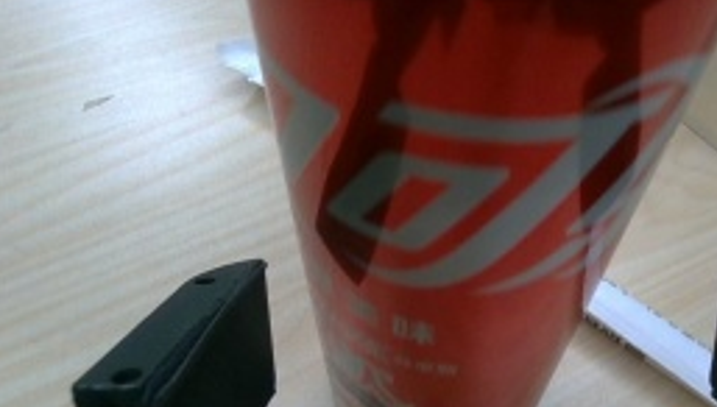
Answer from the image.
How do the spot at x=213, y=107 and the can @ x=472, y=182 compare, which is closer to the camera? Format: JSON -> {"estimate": "can @ x=472, y=182"}
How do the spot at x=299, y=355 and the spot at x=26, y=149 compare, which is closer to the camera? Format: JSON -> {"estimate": "spot at x=299, y=355"}
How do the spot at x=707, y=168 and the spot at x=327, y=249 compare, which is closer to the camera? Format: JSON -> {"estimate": "spot at x=327, y=249"}
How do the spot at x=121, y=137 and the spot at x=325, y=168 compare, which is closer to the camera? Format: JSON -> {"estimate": "spot at x=325, y=168"}
